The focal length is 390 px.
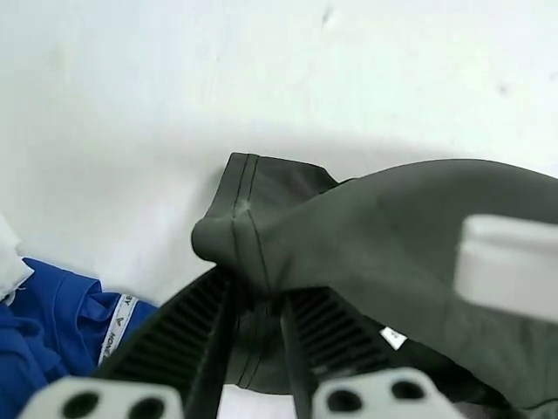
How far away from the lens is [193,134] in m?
0.281

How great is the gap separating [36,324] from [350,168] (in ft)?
0.735

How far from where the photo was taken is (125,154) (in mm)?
280

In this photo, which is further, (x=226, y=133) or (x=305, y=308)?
(x=226, y=133)

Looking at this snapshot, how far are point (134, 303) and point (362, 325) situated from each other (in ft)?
0.638

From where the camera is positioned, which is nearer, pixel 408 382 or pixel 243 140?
pixel 408 382

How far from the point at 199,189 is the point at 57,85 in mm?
131

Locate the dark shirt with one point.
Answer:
(391, 236)

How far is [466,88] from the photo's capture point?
0.924ft

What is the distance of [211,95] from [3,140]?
15.3 centimetres

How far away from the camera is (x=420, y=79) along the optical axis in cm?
28.3

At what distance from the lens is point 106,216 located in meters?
0.274

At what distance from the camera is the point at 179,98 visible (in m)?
0.285

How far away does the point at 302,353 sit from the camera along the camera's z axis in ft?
0.294

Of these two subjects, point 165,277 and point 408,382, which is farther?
point 165,277

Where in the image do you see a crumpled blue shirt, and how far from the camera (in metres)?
[49, 327], 0.243 metres

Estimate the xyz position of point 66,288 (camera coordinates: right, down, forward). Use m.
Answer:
(-0.136, 0.051, 0.252)

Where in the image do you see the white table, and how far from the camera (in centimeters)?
(132, 87), 28.7 centimeters

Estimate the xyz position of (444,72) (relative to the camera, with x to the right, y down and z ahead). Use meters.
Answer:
(0.118, -0.098, 0.284)

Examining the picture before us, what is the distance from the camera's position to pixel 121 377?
0.080 meters
